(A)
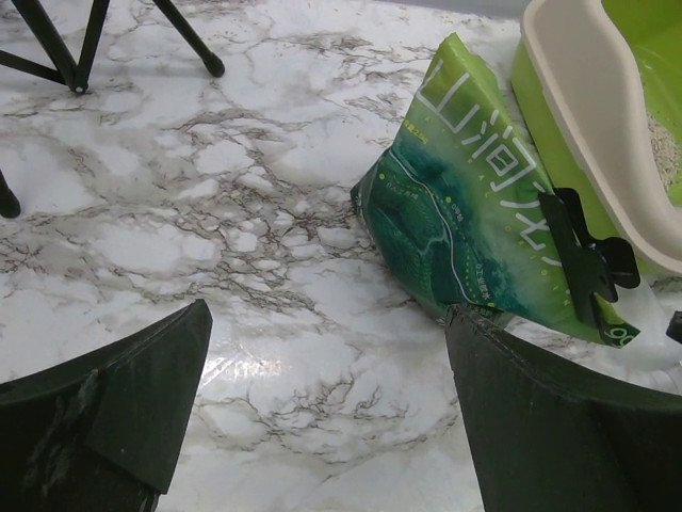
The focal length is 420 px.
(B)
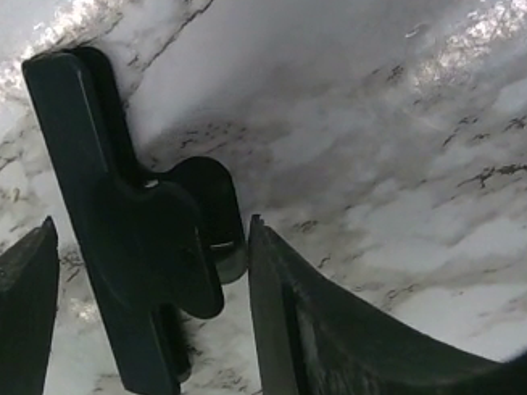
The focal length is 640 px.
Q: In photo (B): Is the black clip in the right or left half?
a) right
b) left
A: b
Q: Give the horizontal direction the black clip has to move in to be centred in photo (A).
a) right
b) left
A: b
